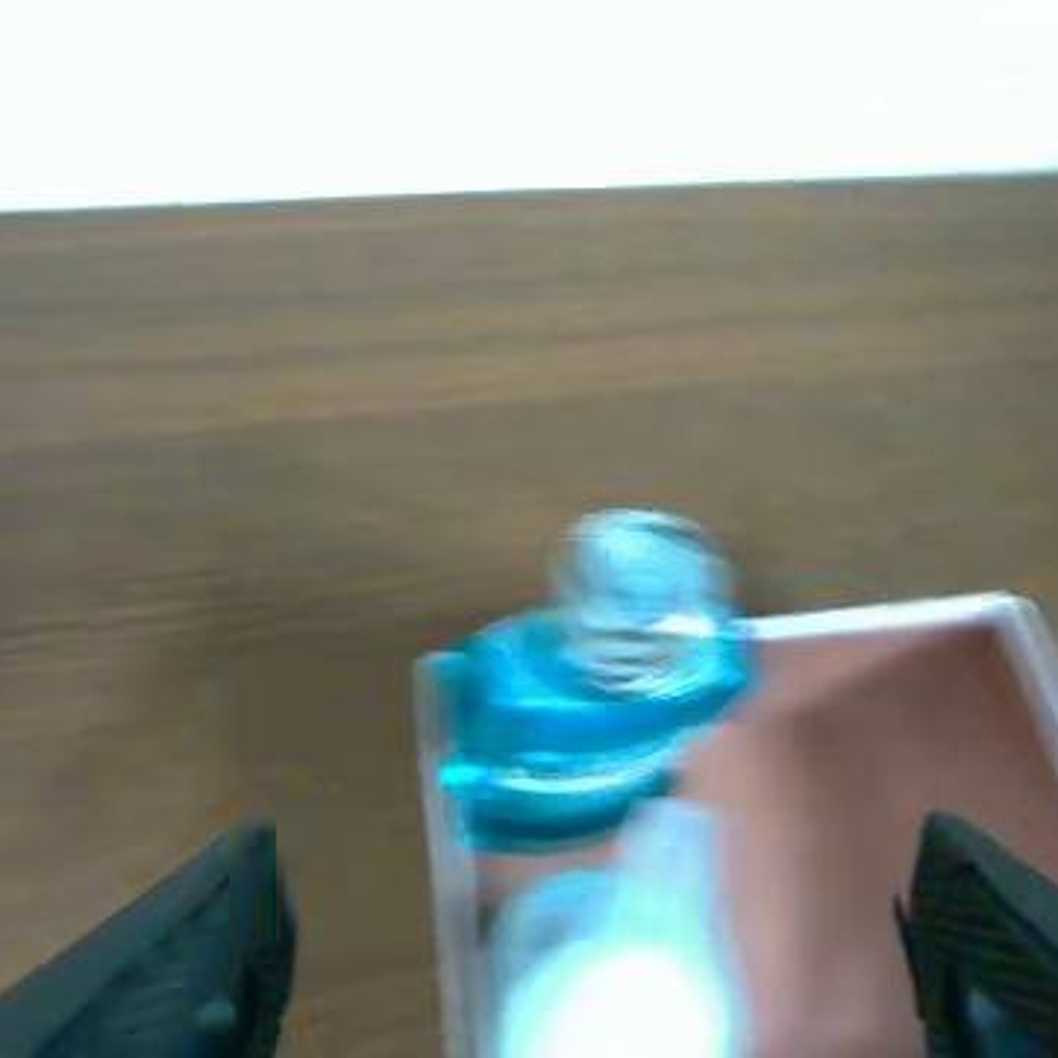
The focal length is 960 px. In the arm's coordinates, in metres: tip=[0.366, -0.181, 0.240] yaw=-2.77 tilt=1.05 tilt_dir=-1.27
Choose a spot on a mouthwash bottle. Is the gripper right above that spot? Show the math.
Mouthwash bottle: pixel (589, 680)
Going straight down, the gripper lands at: (521, 1019)
Gap right in the image ≈ 0.010 m
Gap up in the image ≈ 0.069 m
Image right, in the arm's axes = (cos(yaw), sin(yaw)) = (cos(-2.77), sin(-2.77)) = (-0.932, -0.363)
Image up, in the arm's axes = (-sin(yaw), cos(yaw)) = (0.363, -0.932)
Move = gap right × image right + gap up × image up = 0.010 × (-0.932, -0.363) + 0.069 × (0.363, -0.932) = (0.016, -0.068) m
New position = tip + move = (0.366, -0.181) + (0.016, -0.068) = (0.382, -0.249) m
Distance to move = √(0.016² + (-0.068)²) = 0.070 m
Lined up (within 0.02 m)? 0.070 ≥ 0.02, so no
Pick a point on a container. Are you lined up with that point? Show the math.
Container: pixel (909, 715)
Going straight down, the gripper lands at: (521, 1019)
Gap right in the image ≈ 0.153 m
Gap up in the image ≈ 0.125 m
Image right, in the arm's axes = (cos(yaw), sin(yaw)) = (cos(-2.77), sin(-2.77)) = (-0.932, -0.363)
Image up, in the arm's axes = (-sin(yaw), cos(yaw)) = (0.363, -0.932)
Move = gap right × image right + gap up × image up = 0.153 × (-0.932, -0.363) + 0.125 × (0.363, -0.932) = (-0.097, -0.172) m
New position = tip + move = (0.366, -0.181) + (-0.097, -0.172) = (0.269, -0.353) m
Distance to move = √((-0.097)² + (-0.172)²) = 0.197 m
Lined up (within 0.02 m)? 0.197 ≥ 0.02, so no
